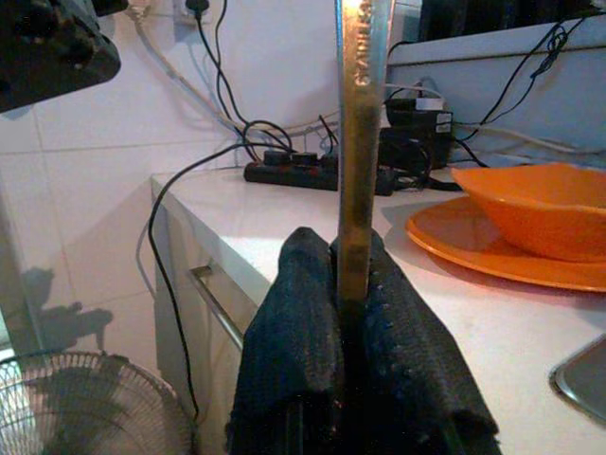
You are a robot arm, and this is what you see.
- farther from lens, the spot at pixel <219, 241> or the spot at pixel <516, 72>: spot at pixel <516, 72>
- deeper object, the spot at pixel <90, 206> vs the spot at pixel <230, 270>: spot at pixel <90, 206>
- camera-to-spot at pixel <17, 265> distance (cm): 62.7
